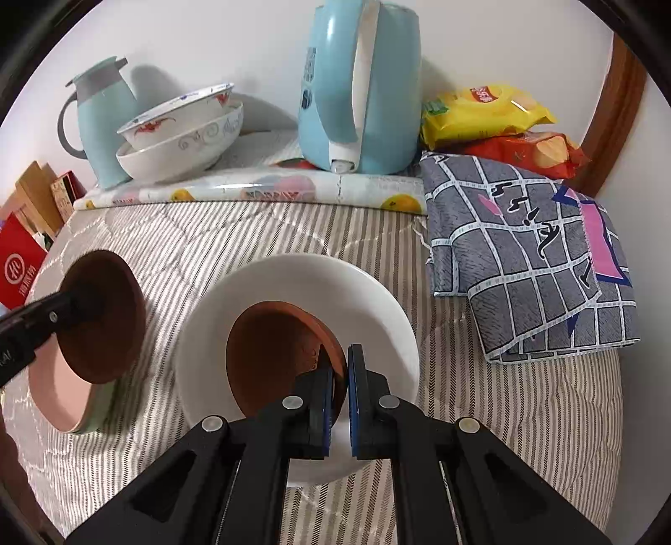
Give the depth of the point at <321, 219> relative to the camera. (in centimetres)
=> 24.4
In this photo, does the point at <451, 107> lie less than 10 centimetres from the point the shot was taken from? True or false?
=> False
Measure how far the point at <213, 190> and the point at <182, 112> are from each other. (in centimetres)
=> 10.8
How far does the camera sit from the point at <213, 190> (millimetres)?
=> 245
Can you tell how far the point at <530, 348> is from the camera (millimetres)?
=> 165
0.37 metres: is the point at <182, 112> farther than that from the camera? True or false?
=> False
